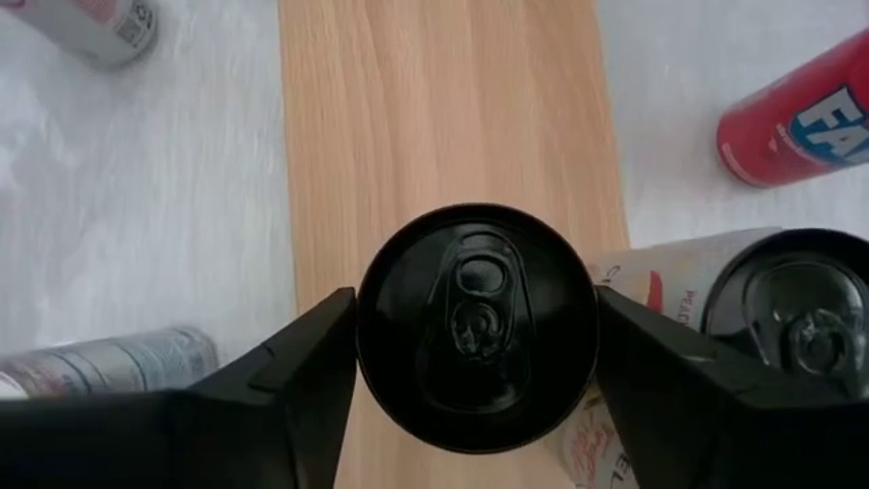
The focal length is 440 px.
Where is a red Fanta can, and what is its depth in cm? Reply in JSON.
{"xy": [794, 129], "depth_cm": 24.2}
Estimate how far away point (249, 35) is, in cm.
30.8
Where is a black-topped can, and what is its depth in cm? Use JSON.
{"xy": [478, 333], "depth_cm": 9.6}
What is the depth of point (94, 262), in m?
0.29
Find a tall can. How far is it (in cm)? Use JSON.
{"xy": [103, 29], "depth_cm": 26.6}
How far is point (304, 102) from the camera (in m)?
0.26
